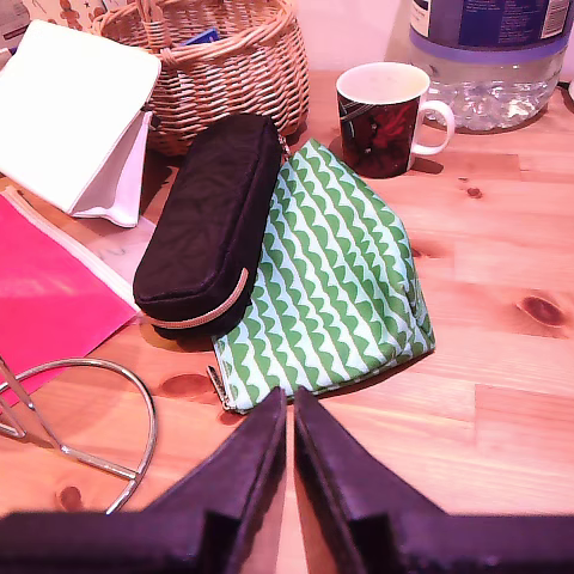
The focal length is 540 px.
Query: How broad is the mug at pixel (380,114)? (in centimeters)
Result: In reality, the mug at pixel (380,114) is 9.6 centimeters wide.
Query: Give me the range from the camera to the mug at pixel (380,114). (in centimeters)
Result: The camera sees the mug at pixel (380,114) at a depth of 46.3 centimeters.
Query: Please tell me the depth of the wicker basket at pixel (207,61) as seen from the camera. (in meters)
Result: The distance between the lens and the wicker basket at pixel (207,61) is 0.476 meters.
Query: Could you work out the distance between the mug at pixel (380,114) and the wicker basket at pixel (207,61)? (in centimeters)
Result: Measured in 3D, the distance from the mug at pixel (380,114) to the wicker basket at pixel (207,61) is 15.8 centimeters.
